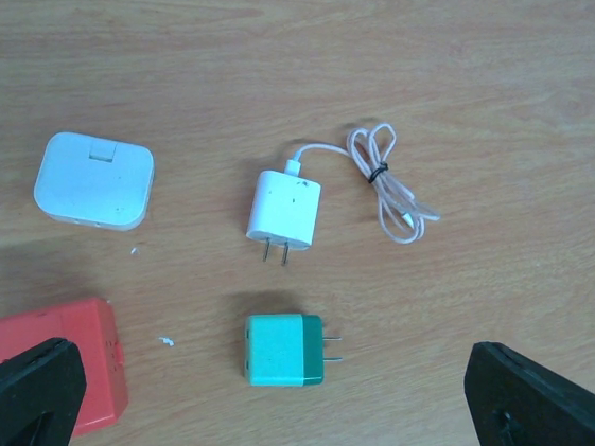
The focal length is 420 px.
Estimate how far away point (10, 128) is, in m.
0.268
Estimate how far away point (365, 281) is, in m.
0.295
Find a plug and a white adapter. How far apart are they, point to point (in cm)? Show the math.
Plug: pixel (283, 213), depth ≈ 26.6 cm
White adapter: pixel (95, 181), depth ≈ 25.4 cm
Offset in the image plane ≈ 11.7 cm
Depth offset = 26.6 - 25.4 = 1.2 cm
Distance = √(offset in the image plane² + depth offset²) = √(11.7² + 1.2²) = 11.8 cm
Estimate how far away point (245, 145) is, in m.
0.302
